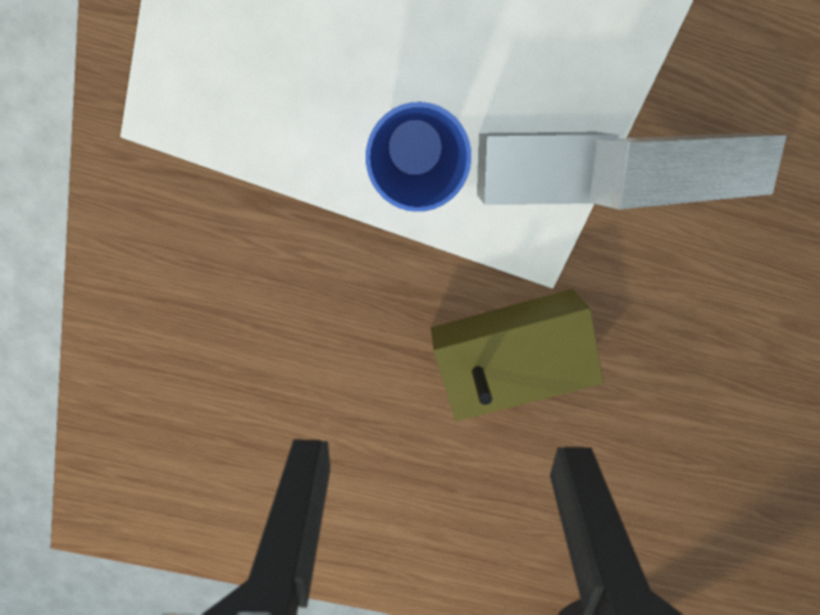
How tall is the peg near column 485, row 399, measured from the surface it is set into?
0.04 m

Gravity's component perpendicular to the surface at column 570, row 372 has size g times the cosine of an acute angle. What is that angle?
0 degrees

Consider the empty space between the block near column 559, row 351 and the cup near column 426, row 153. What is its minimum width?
0.12 m

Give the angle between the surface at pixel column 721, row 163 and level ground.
20 degrees

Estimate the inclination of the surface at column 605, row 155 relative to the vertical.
20 degrees

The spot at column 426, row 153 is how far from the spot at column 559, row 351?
0.19 m

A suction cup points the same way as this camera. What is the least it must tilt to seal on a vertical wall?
69 degrees

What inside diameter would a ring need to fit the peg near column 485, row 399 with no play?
0.01 m

